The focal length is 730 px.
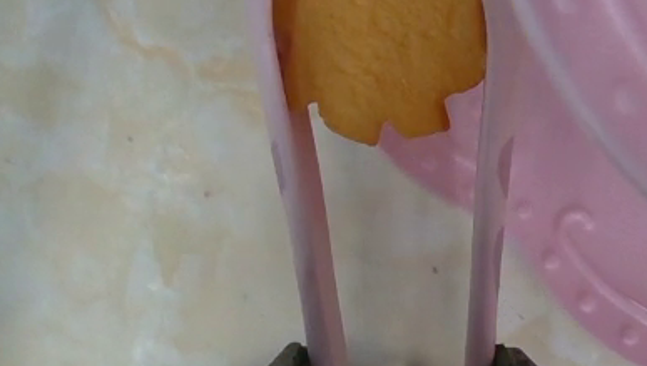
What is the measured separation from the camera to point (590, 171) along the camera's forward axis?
0.166m

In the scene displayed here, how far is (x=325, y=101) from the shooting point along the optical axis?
125 millimetres

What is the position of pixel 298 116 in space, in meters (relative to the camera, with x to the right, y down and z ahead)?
(-0.004, -0.012, 0.134)

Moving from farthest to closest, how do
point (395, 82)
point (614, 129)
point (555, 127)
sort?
point (555, 127)
point (395, 82)
point (614, 129)

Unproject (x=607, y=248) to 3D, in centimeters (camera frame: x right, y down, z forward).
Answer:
(7.1, 1.6, 17.2)

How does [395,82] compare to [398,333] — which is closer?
[395,82]

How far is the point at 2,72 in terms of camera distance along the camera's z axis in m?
0.207

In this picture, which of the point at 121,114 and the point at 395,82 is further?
the point at 121,114

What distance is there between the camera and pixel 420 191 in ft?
0.601

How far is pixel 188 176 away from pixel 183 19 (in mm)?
40

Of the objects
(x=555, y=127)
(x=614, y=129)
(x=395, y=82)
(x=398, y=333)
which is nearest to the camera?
(x=614, y=129)

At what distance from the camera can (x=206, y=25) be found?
0.633 feet

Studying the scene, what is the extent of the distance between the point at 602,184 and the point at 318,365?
8.2 centimetres

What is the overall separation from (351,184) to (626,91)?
0.122m

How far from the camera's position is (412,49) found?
118mm

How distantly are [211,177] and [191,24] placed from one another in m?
0.039

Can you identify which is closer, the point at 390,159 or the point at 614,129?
the point at 614,129

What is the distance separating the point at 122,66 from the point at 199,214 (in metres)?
0.043

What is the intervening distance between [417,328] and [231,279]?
5.1 cm

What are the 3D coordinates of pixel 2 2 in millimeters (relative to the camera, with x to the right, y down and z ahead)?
(-81, -46, 205)

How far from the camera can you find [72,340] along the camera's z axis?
21.0 centimetres

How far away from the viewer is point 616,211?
16.8cm

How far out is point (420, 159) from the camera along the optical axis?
0.182 metres
